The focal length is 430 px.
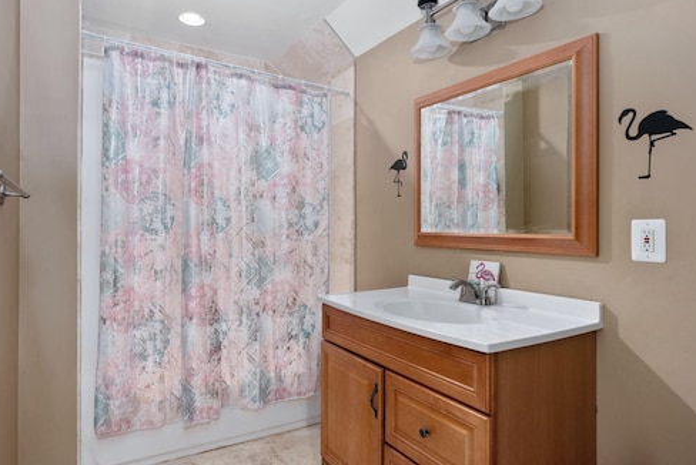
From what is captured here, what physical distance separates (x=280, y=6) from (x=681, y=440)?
2394mm

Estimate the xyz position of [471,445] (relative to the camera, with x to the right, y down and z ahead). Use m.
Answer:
(0.33, 0.56, 1.18)

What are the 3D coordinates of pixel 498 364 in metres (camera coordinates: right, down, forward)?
(0.38, 0.34, 1.14)

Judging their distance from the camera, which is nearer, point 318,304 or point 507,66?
point 507,66

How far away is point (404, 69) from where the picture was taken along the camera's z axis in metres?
2.13

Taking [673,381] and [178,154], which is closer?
[673,381]

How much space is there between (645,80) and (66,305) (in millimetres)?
2209

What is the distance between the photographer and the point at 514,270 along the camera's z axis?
164 centimetres

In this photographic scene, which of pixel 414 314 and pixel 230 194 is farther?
pixel 230 194

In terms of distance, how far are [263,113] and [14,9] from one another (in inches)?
43.0

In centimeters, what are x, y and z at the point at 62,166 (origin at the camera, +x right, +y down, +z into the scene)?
(-119, -28, 174)

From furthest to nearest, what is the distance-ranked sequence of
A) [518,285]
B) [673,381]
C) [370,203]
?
1. [370,203]
2. [518,285]
3. [673,381]

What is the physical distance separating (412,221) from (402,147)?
15.0 inches

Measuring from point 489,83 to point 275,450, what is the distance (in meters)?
1.98

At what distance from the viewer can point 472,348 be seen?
115 cm

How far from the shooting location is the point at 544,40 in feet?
4.94

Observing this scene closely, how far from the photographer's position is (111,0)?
6.97 ft

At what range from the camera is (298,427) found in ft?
8.07

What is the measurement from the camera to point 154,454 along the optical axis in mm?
2040

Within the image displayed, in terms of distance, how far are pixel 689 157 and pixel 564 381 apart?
27.3 inches

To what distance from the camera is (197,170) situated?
2.06 metres

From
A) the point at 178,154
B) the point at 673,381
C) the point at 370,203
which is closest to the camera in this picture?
the point at 673,381

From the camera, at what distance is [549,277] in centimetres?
152
